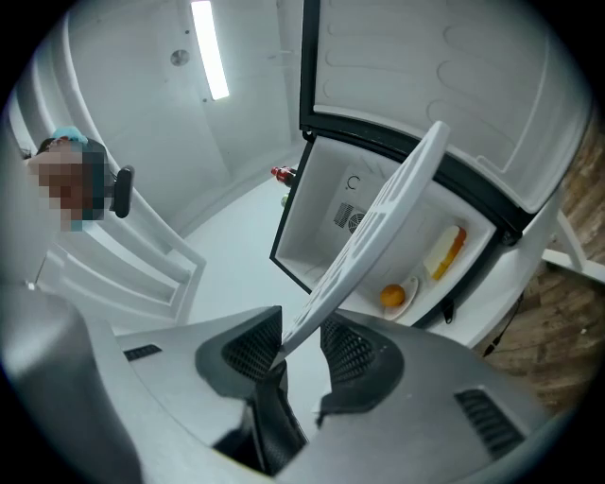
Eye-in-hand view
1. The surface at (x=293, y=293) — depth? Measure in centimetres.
Roughly 90.7 centimeters from the viewpoint.
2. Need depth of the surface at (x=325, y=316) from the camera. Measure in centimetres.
8.3 centimeters, roughly.
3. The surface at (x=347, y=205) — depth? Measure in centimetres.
It's 48.8 centimeters away.
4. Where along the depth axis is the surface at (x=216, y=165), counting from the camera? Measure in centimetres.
About 175.5 centimeters.
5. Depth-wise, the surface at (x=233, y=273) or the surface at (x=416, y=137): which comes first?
The surface at (x=416, y=137) is nearer.
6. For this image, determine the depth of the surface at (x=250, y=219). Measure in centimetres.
I'd say 135.0 centimeters.
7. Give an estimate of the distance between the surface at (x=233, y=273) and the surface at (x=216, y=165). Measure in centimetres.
Looks like 168.3 centimeters.
